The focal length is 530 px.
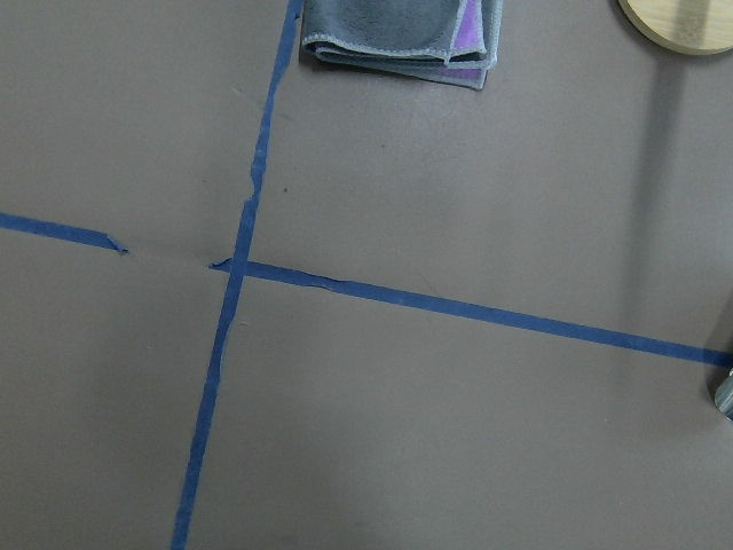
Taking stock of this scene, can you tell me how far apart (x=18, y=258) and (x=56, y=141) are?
8.2 centimetres

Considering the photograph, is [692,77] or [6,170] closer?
[6,170]

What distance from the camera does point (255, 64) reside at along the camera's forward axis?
0.365 meters

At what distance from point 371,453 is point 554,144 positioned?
9.80 inches

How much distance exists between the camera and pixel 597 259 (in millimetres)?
372

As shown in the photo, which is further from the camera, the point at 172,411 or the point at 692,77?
the point at 692,77

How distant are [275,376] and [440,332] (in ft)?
0.379

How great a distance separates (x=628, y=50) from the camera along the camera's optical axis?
0.381m

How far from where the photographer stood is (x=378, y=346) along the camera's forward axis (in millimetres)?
360

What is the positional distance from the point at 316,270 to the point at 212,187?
0.297 feet

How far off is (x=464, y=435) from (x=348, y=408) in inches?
3.19

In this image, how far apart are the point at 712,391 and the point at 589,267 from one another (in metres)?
0.124

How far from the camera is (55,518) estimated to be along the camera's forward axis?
0.342 metres

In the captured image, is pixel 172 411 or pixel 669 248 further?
pixel 669 248

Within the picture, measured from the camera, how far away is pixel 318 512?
1.155ft

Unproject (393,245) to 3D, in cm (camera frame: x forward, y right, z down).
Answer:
(36.4, 1.8, -1.9)

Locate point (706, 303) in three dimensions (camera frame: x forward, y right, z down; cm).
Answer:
(37.5, 24.0, 2.1)

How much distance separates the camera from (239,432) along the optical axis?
0.352 meters

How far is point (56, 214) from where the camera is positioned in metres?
0.353

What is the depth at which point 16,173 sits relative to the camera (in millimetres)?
353

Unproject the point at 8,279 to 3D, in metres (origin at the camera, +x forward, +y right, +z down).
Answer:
(0.349, -0.237, 0.004)
